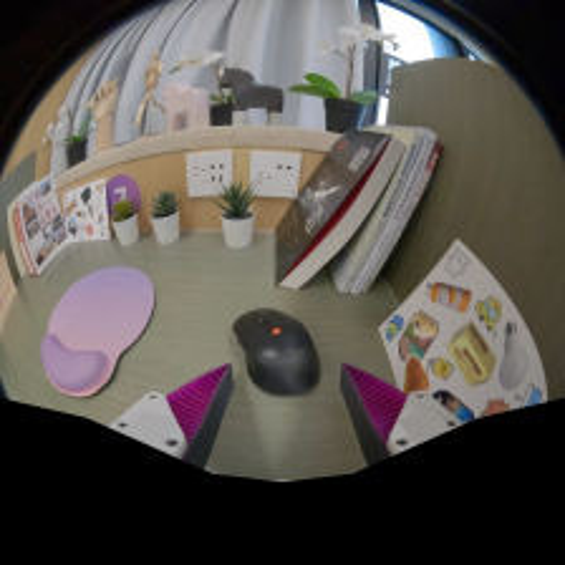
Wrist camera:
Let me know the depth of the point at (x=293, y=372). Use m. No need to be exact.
Somewhere near 0.18 metres.
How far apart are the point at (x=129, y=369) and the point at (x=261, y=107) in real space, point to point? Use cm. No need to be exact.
I get 51 centimetres.
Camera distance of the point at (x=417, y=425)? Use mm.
Maybe 65 millimetres.
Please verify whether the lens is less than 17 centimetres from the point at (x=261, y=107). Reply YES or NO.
NO
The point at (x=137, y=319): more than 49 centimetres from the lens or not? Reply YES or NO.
NO
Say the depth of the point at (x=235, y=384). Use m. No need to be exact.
Somewhere near 0.20 metres.
